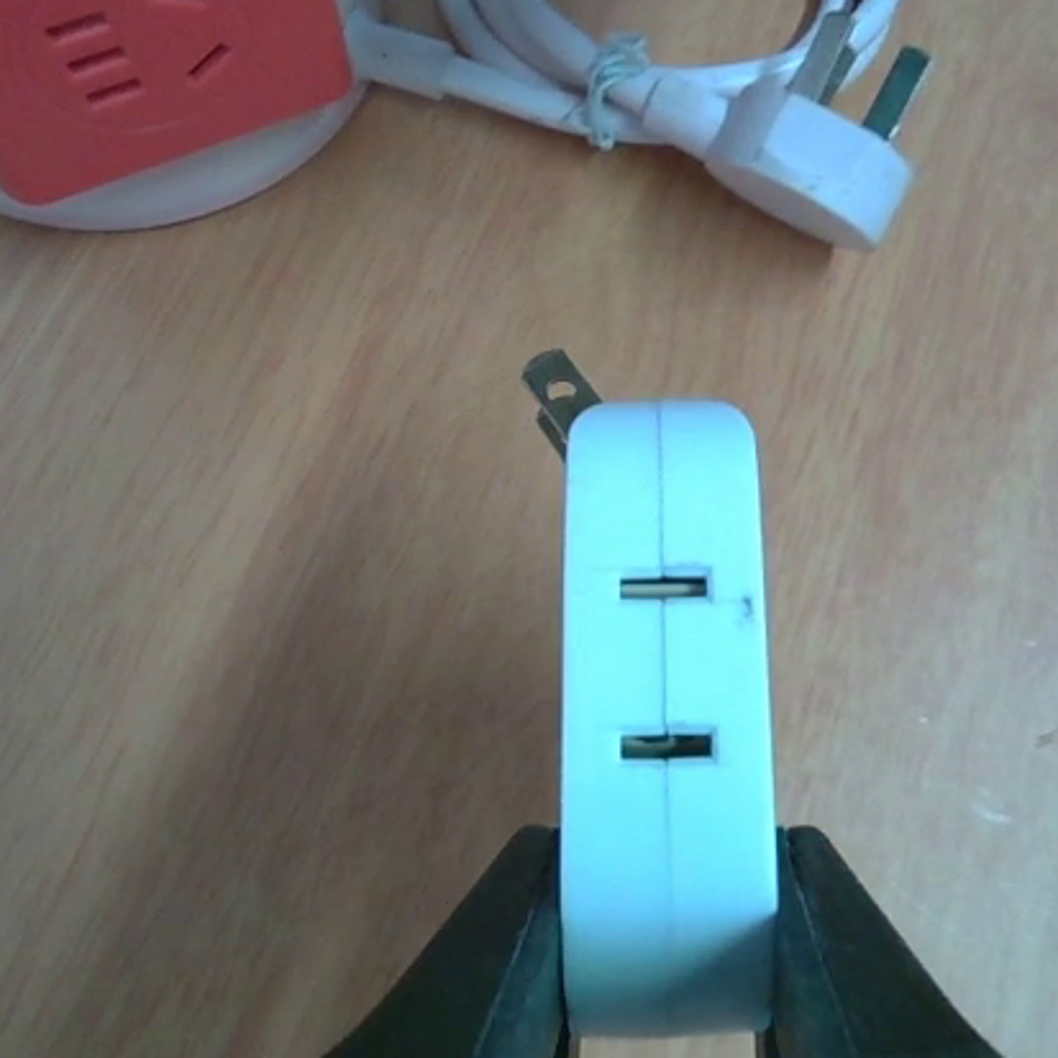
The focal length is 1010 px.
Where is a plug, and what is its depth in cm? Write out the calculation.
Pixel: (818, 170)
Opposite edges: (751, 86), (911, 166)
Apparent span = sqrt((911 - 751)^2 + (166 - 86)^2) = 179 px
Real span ≈ 3.2 cm
Distance from the camera = focal length * real span / apparent span = 1010 * 3.2 / 179 = 18.1 cm
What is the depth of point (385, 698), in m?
0.170
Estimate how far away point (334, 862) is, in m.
0.162
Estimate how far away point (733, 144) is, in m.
0.179
